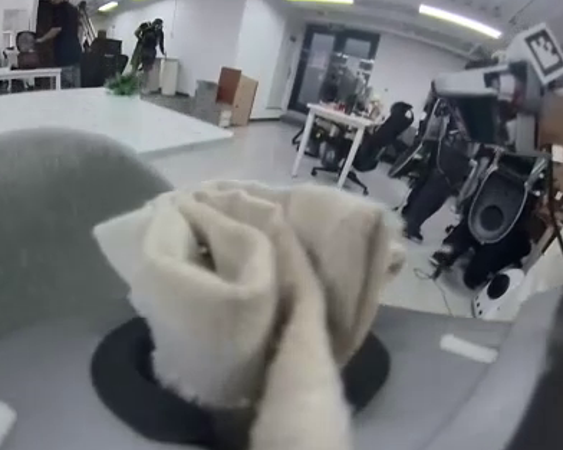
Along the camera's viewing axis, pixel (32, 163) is 9.6 cm out.
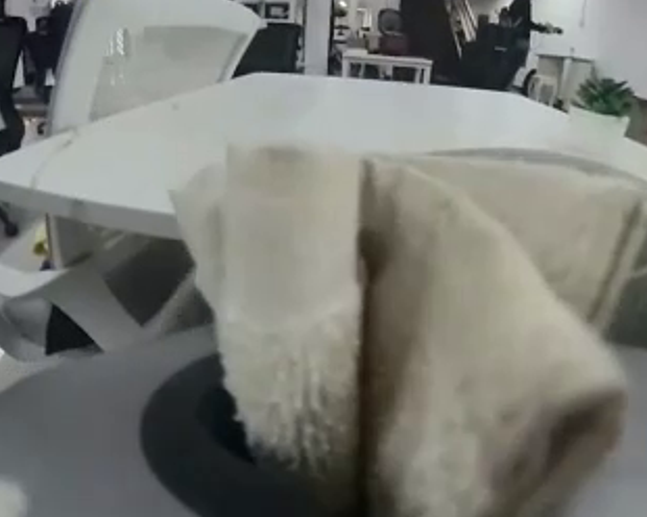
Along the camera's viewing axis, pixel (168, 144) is 24.0 cm out.
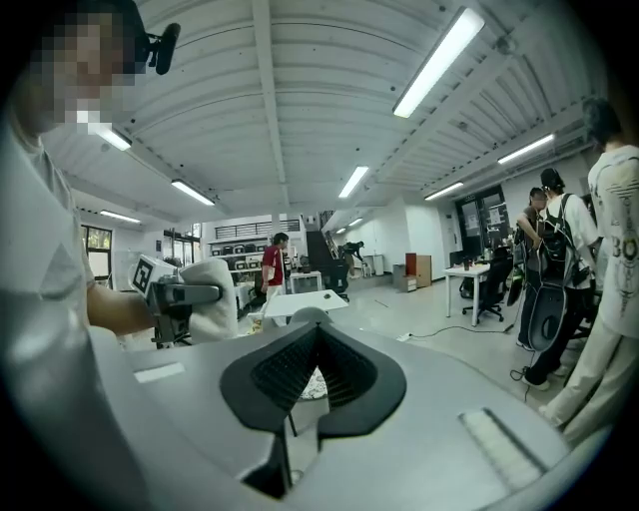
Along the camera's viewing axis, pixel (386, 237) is 494.8 cm out.
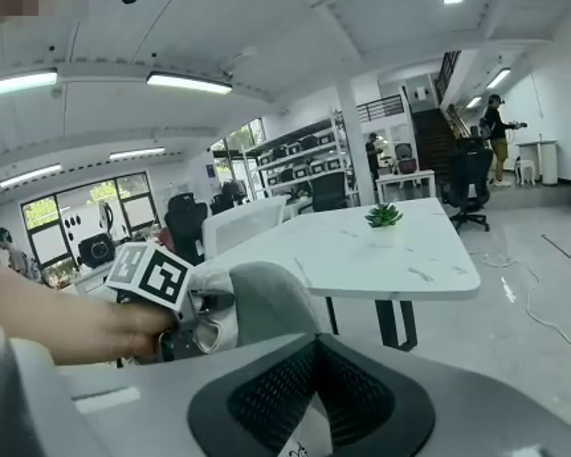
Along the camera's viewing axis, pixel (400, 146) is 258.5 cm out.
